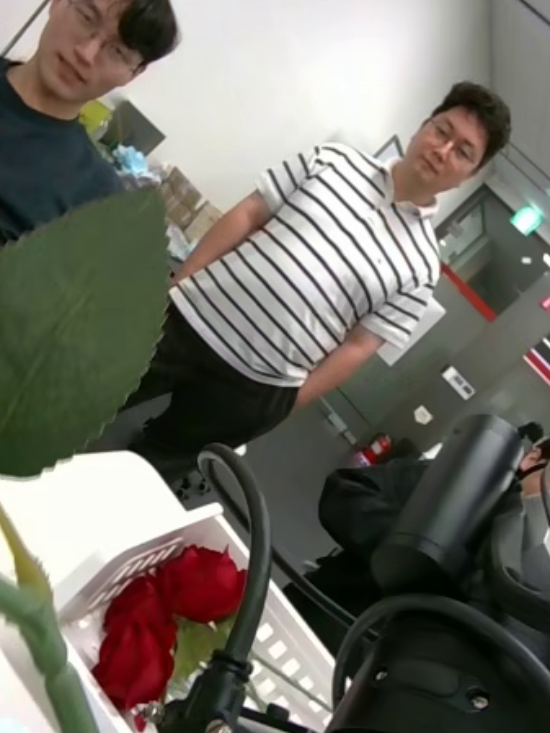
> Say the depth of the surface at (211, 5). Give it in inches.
99.5
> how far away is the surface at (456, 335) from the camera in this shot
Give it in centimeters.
555.1
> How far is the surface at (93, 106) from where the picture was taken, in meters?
2.271
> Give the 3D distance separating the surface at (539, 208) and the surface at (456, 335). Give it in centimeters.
125.4
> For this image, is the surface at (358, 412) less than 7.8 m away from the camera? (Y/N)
Y
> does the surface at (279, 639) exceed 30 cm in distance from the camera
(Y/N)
Y
